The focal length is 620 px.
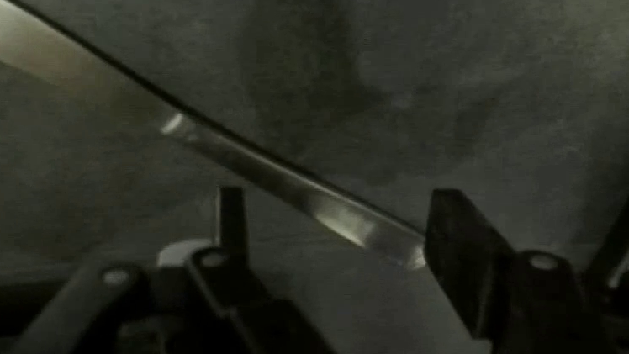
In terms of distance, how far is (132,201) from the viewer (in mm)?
201

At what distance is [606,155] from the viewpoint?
21.1 cm

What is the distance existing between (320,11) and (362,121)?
0.04 m

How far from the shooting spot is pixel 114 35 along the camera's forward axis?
0.505ft

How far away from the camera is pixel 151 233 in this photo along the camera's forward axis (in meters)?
0.21

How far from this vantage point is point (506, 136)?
199 millimetres

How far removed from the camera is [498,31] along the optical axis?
16.8 cm

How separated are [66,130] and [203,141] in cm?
4.1

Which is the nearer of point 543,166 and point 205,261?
point 205,261

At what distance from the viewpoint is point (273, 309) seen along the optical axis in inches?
3.95

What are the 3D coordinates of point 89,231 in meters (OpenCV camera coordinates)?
(-0.079, 0.019, 0.210)

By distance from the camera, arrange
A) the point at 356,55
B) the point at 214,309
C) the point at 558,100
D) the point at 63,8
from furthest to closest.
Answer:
the point at 558,100, the point at 356,55, the point at 63,8, the point at 214,309

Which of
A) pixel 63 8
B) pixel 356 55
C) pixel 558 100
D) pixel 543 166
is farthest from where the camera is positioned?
pixel 543 166

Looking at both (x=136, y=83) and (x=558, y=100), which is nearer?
(x=136, y=83)

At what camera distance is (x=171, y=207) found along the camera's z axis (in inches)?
8.10

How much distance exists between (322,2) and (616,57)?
0.277 ft

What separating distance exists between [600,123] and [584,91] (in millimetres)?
16

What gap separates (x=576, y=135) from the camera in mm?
202

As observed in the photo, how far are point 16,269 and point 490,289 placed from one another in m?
0.17

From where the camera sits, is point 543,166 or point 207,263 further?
point 543,166

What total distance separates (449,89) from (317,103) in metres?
0.04

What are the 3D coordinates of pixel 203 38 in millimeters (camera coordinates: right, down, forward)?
(-29, -36, 158)

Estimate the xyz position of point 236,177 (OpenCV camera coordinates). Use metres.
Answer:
(-0.025, 0.000, 0.198)
